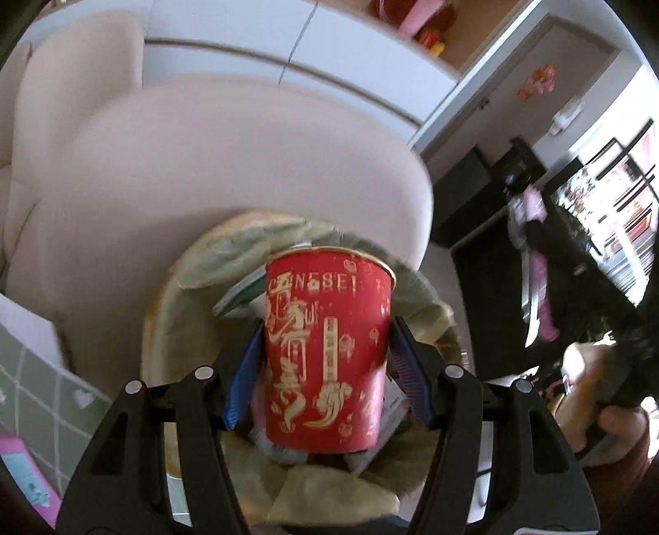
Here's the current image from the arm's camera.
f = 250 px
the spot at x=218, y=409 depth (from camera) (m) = 0.061
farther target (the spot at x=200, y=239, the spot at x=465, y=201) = spot at x=465, y=201
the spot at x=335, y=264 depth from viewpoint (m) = 0.102
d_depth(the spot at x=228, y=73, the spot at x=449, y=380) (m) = 0.406
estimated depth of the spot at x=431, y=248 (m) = 1.677
